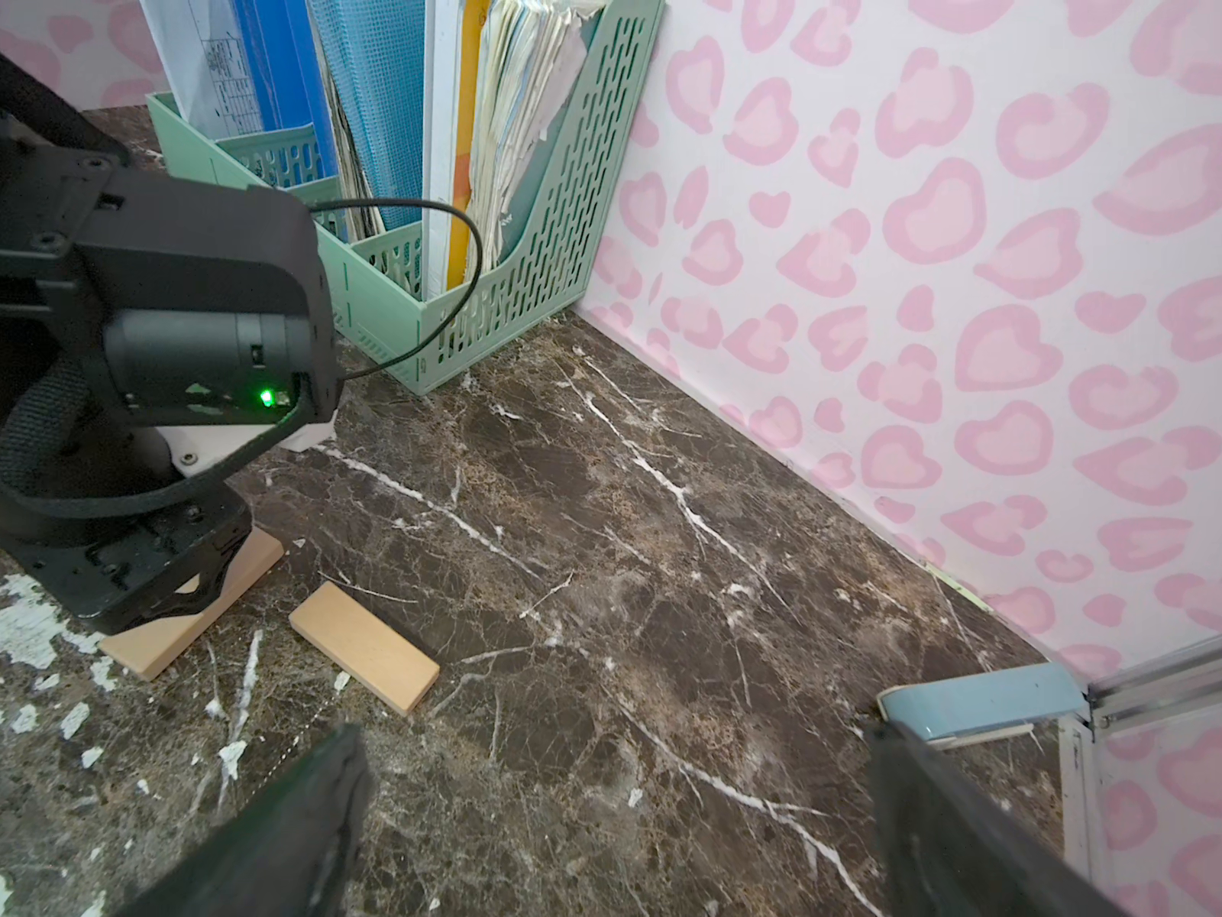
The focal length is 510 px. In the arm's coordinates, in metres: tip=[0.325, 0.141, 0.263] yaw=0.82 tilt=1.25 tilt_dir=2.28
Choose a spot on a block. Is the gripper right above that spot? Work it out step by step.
Block: at (330, 619)
Spot straight below the gripper: (473, 902)
Error right in the image ≈ -0.113 m
Error up in the image ≈ 0.121 m
Image right, in the arm's axes = (cos(yaw), sin(yaw)) = (cos(0.82), sin(0.82)) = (0.682, 0.731)
Image up, in the arm's axes = (-sin(yaw), cos(yaw)) = (-0.731, 0.682)
Move = error right × image right + error up × image up = -0.113 × (0.682, 0.731) + 0.121 × (-0.731, 0.682) = (-0.166, 0.000) m
Goal = tip + move = (0.325, 0.141) + (-0.166, 0.000) = (0.159, 0.141) m
Distance to move = √((-0.166)² + 0.000²) = 0.166 m
Lined up (within 0.02 m)? 0.166 ≥ 0.02, so no
